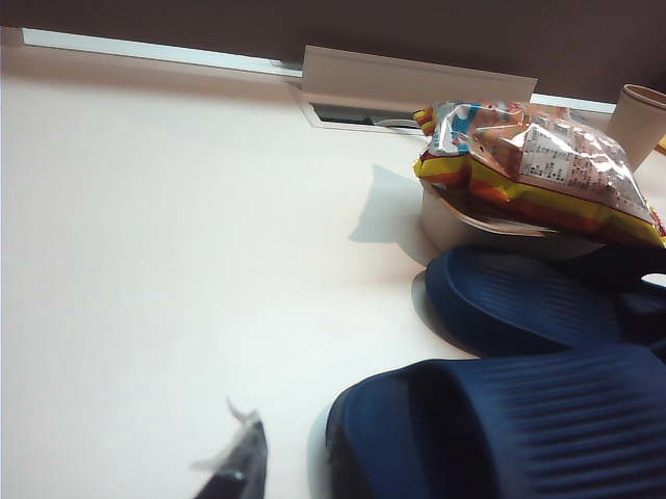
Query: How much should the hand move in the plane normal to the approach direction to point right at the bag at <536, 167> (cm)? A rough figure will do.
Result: Shift 14 cm right and 3 cm down.
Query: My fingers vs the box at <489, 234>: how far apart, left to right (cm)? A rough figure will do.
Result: Looks like 11 cm right.
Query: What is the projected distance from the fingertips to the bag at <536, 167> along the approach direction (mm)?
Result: The bag at <536, 167>: 245 mm.
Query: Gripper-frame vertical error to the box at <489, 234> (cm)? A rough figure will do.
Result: You'd move 7 cm down.
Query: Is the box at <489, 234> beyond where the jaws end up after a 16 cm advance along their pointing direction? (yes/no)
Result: yes
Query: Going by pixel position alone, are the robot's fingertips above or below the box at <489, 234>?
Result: In the picture, the robot's fingertips are below the box at <489, 234>.
